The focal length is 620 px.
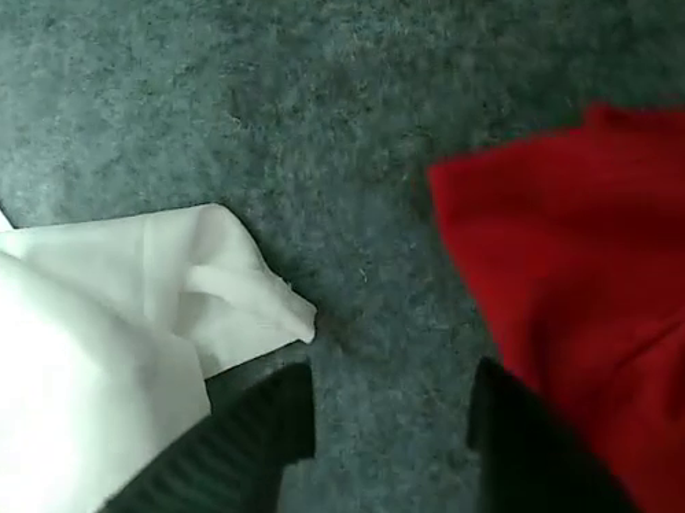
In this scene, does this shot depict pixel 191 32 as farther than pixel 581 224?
Yes

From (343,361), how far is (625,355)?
0.092m

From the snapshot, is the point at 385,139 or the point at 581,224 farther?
the point at 385,139

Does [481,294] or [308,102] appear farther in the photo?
[308,102]

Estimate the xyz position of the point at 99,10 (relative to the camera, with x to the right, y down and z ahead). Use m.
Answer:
(-0.090, -0.091, 0.235)

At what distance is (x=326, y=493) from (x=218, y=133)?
0.136 metres

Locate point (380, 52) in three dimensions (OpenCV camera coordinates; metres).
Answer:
(0.013, -0.071, 0.220)

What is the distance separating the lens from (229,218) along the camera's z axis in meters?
0.219

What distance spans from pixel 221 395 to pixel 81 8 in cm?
15.3

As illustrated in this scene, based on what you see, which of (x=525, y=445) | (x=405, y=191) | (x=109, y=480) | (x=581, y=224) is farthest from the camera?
(x=405, y=191)

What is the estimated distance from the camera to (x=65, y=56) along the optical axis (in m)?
0.237

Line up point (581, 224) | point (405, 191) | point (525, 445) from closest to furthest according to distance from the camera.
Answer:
point (525, 445)
point (581, 224)
point (405, 191)

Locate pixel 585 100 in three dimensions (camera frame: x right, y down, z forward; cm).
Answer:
(8.2, -5.2, 21.0)

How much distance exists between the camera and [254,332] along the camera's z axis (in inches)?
8.69

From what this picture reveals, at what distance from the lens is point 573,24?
21.1 centimetres

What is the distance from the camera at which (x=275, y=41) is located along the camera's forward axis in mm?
225

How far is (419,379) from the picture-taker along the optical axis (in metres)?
0.217

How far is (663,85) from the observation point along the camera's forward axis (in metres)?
0.207

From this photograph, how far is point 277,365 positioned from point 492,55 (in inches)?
5.20

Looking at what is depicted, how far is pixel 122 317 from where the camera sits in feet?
0.636

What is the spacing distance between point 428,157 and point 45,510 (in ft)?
0.535

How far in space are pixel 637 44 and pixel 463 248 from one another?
0.293 feet

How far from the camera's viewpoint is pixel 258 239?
0.225m
